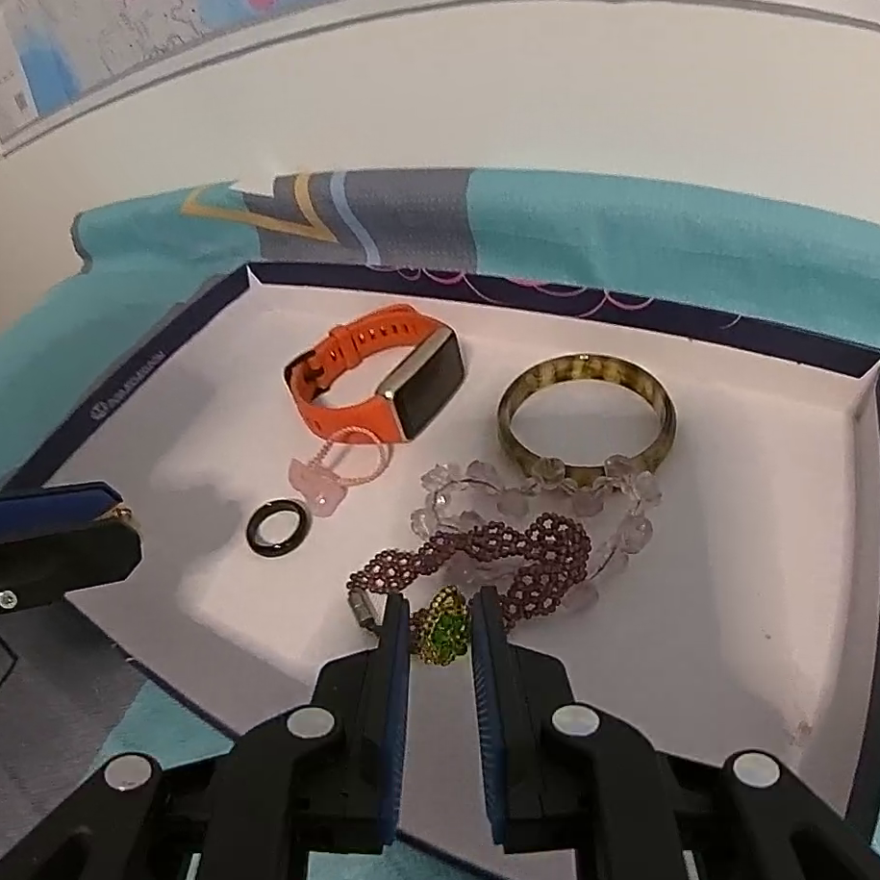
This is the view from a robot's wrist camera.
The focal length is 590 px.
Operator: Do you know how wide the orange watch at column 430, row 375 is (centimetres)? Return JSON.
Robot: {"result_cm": 6.2}
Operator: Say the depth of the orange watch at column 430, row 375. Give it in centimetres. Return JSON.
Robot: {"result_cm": 20.7}
